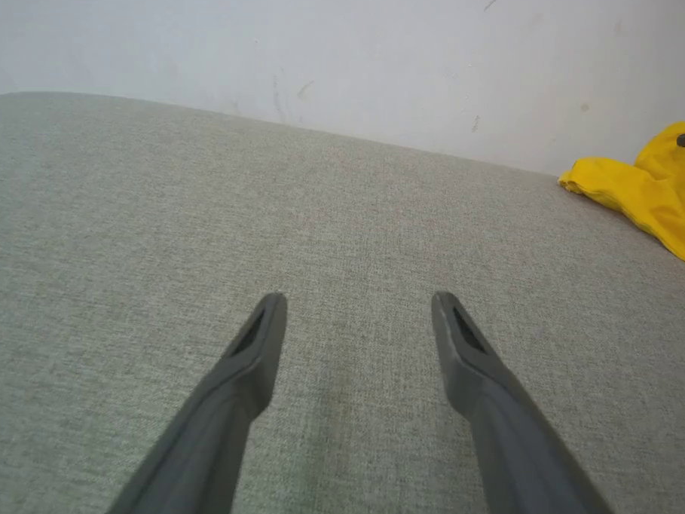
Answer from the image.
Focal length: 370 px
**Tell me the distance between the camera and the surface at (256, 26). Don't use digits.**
Forty-five centimetres.

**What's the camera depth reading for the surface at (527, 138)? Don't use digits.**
Forty-seven centimetres.

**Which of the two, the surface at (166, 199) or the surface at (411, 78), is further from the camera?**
The surface at (411, 78).

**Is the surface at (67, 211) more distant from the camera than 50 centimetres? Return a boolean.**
False

